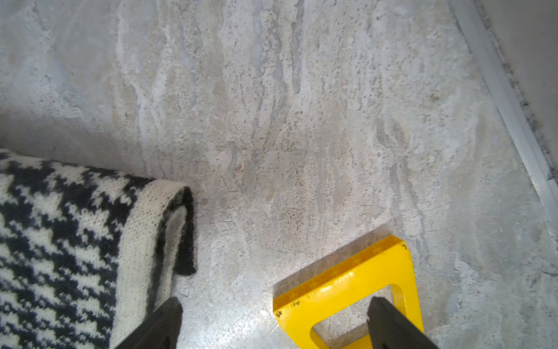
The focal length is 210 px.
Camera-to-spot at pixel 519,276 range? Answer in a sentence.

Seen from the camera, the spot at pixel 519,276 lies at a depth of 0.159 meters.

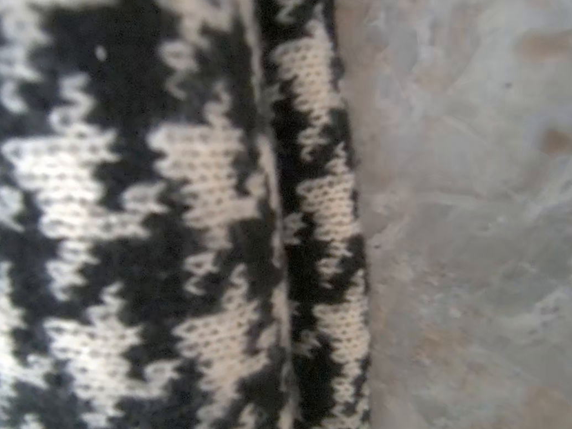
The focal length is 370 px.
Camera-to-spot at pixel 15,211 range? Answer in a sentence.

Seen from the camera, the spot at pixel 15,211 lies at a depth of 0.049 meters.

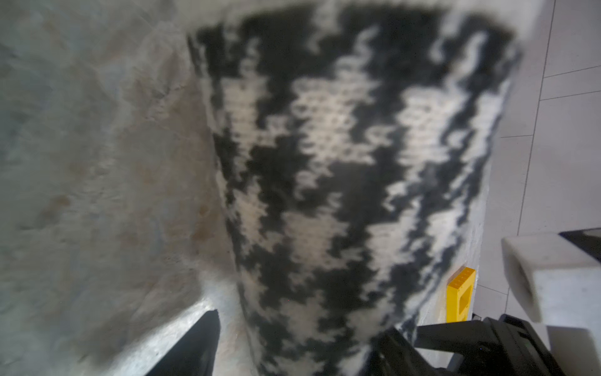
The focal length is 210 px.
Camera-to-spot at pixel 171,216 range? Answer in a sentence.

Seen from the camera, the spot at pixel 171,216 lies at a depth of 0.091 meters.

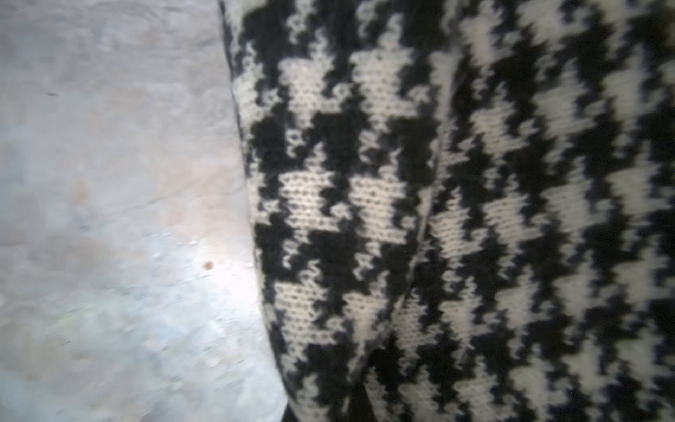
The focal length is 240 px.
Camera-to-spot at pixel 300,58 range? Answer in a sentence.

Seen from the camera, the spot at pixel 300,58 lies at a depth of 0.063 meters.

